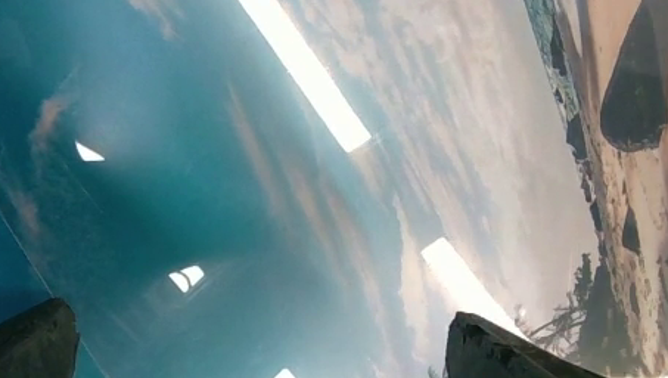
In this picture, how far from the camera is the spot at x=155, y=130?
5.7 inches.

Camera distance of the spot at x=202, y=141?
6.0 inches.

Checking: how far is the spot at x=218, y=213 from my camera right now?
6.2 inches.

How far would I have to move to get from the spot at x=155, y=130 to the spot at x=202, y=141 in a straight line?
0.5 inches.

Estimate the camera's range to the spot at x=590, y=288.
9.7 inches.

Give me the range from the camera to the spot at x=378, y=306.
7.7 inches.

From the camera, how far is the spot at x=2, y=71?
4.9 inches.

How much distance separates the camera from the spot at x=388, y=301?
7.7 inches.

